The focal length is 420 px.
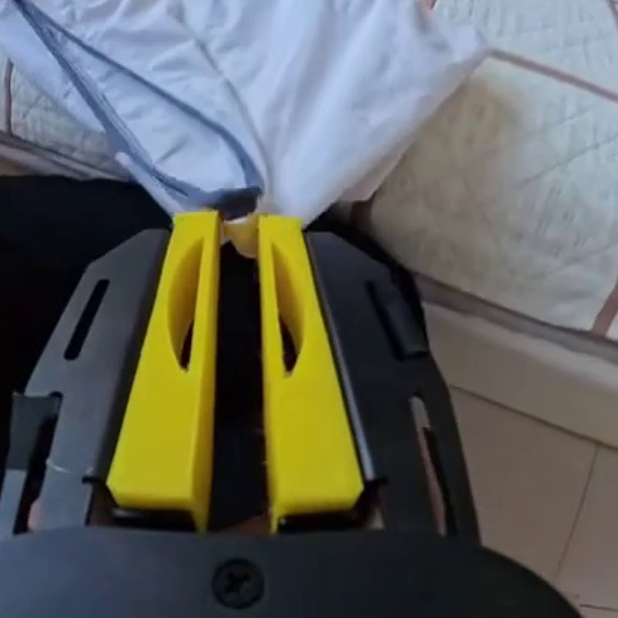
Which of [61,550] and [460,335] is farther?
[460,335]

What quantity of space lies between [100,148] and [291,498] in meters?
0.309

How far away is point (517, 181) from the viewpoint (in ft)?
0.694

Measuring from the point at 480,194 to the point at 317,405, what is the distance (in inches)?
7.49

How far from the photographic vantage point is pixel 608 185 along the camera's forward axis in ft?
0.661

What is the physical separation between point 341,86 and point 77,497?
0.201m

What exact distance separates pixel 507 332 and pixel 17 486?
27.6cm

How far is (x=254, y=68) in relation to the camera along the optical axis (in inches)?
8.18

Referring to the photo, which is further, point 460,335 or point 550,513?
point 550,513

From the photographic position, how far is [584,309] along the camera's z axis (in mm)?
228

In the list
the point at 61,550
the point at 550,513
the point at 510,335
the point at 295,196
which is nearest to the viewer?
the point at 61,550

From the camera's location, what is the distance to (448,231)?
23.5 cm

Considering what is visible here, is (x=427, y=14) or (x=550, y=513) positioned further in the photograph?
(x=550, y=513)

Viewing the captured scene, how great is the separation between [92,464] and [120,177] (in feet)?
0.948

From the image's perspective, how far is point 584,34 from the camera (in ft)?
0.790

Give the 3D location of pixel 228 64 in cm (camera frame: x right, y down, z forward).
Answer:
(-4.4, -14.3, 21.5)

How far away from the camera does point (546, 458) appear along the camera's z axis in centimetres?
64.0

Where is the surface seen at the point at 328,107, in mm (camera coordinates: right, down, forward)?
(11, -97, 189)

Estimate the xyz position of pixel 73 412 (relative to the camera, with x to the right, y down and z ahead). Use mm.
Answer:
(-42, 19, 67)

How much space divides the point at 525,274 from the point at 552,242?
2.5 centimetres

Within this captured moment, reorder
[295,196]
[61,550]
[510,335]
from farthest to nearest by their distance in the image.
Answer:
[510,335]
[295,196]
[61,550]

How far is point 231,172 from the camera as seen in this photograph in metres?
0.195

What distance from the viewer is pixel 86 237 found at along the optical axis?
224mm
